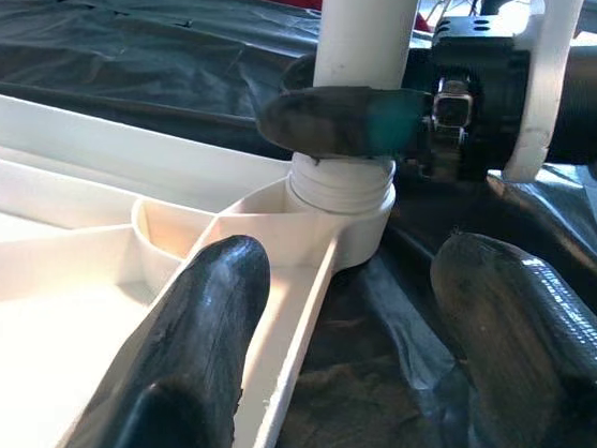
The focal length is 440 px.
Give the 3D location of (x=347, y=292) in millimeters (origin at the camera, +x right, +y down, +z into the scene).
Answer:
(22, 30, 189)

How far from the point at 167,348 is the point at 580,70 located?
15.6cm

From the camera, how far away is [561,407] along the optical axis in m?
0.057

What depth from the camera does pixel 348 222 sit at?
18.1cm

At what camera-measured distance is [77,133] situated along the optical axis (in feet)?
0.758

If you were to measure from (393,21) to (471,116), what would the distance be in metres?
0.043

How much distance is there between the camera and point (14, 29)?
383 mm

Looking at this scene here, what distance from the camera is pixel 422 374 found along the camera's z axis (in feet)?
0.519

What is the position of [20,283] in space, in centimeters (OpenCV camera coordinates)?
(-10.5, 2.3, 17.0)

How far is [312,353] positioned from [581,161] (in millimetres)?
124

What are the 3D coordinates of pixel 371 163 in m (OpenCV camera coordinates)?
(0.029, -0.024, 0.172)

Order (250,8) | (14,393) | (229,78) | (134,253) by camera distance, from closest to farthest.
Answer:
(14,393) < (134,253) < (229,78) < (250,8)

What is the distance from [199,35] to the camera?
0.414 m

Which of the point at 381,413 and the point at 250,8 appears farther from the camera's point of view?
the point at 250,8

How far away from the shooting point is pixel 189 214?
18.4 centimetres

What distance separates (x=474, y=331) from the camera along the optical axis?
0.079 metres

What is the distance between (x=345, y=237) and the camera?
18.4 centimetres

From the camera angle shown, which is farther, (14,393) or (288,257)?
(288,257)

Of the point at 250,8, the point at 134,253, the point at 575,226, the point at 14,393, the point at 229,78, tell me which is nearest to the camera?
the point at 14,393

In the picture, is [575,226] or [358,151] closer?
[358,151]

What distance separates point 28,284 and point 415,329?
0.501 ft

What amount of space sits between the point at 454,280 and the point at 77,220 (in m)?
0.173
